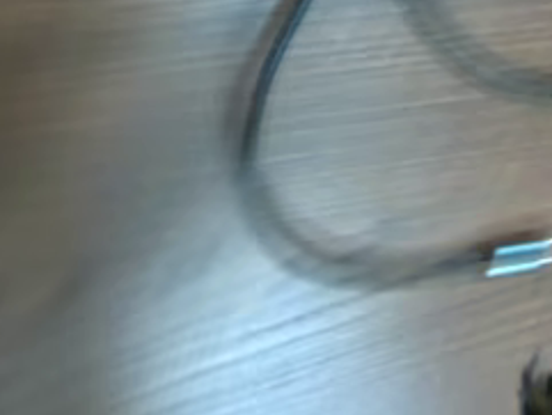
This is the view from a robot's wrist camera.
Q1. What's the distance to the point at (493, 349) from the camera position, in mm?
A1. Around 322 mm.

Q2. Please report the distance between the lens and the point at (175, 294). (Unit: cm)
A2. It's 28.9 cm away.

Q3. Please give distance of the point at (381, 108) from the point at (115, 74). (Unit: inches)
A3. They're about 3.8 in apart.

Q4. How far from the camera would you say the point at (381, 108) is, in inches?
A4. I'd say 10.8 in.

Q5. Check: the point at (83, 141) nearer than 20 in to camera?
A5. Yes

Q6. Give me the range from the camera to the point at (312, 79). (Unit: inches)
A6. Maybe 10.5 in.

